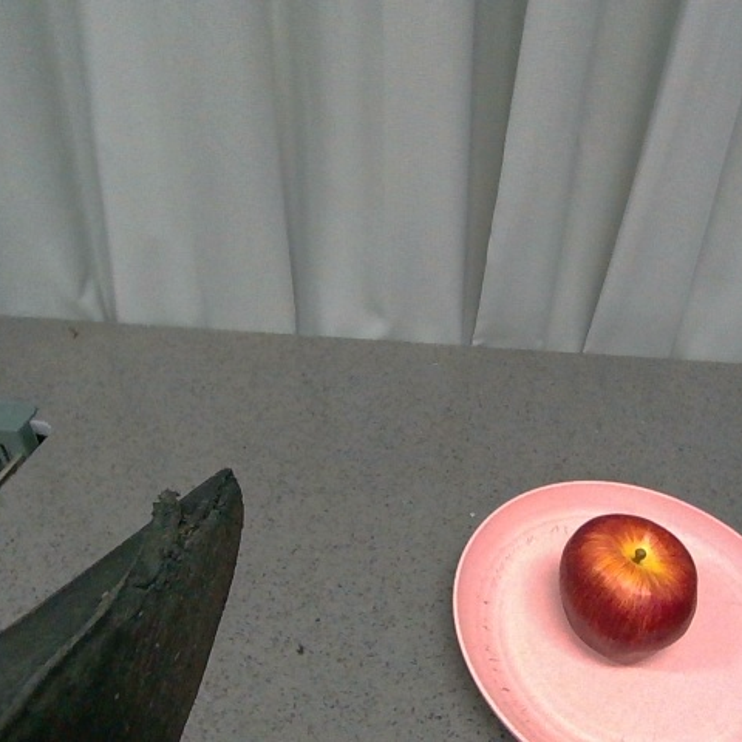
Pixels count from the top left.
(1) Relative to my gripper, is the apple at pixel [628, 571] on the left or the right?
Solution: I'd say right.
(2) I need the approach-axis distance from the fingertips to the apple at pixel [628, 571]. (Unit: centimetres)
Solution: 16.8 cm forward.
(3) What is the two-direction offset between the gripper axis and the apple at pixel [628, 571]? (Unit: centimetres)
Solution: Shift 9.9 cm to the right and 20.1 cm down.
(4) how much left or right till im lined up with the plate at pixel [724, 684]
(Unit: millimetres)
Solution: Roughly 161 mm to the right.
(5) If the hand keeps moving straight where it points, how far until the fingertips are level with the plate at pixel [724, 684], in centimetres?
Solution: About 14.6 cm along the axis.
